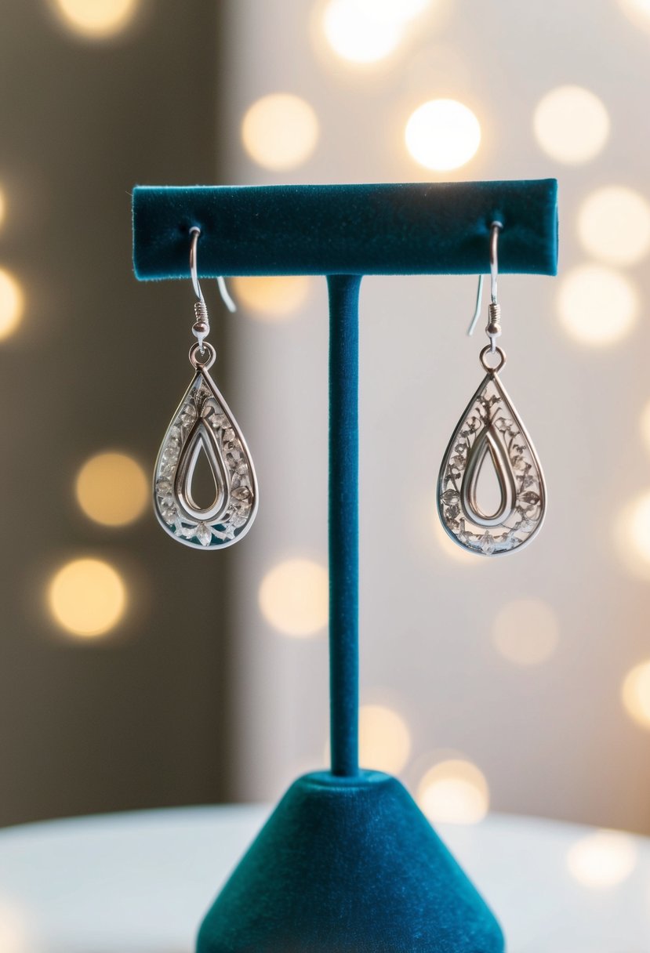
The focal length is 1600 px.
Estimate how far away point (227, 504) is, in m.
0.221
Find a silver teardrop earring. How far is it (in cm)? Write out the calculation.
Position in the image: (495, 445)
Opposite edges: (492, 225), (492, 554)
Size in the image = 554 - 225 = 329 px
Real size: about 4.5 cm
Depth = focal length * real size / size in the image = 1600 * 4.5 / 329 = 21.9 cm
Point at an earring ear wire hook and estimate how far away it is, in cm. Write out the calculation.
Position in the image: (492, 278)
Opposite edges: (470, 336), (499, 222)
Size in the image = sqrt((499 - 470)^2 + (336 - 222)^2) = 118 px
Real size: about 1.6 cm
Depth = focal length * real size / size in the image = 1600 * 1.6 / 118 = 21.7 cm
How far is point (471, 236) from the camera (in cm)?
21.5
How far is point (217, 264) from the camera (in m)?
0.219
